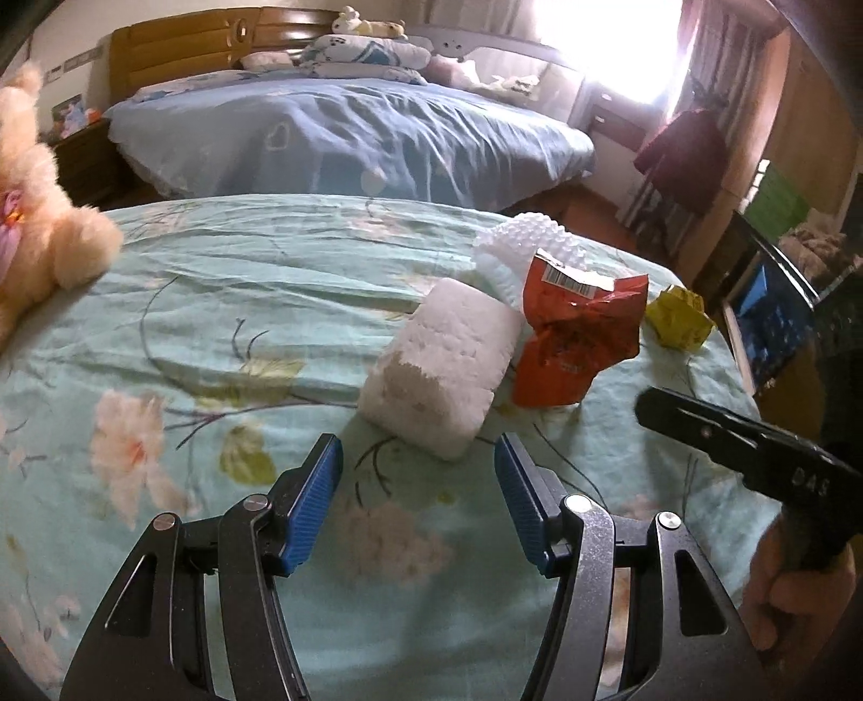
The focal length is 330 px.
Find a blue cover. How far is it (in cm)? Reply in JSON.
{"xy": [350, 134], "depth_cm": 31.7}
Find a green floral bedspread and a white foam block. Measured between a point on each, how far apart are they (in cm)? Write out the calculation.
Green floral bedspread: at (227, 302), depth ≈ 16.5 cm
White foam block: at (439, 372), depth ≈ 12.5 cm
Offset in the image plane ≈ 12.0 cm
Depth offset = 16.5 - 12.5 = 4.0 cm
Distance = √(offset in the image plane² + depth offset²) = √(12.0² + 4.0²) = 12.6 cm
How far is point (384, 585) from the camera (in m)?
0.095
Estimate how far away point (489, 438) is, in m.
0.143
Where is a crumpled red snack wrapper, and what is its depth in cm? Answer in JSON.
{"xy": [573, 334], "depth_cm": 15.1}
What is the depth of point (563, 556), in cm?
6.0
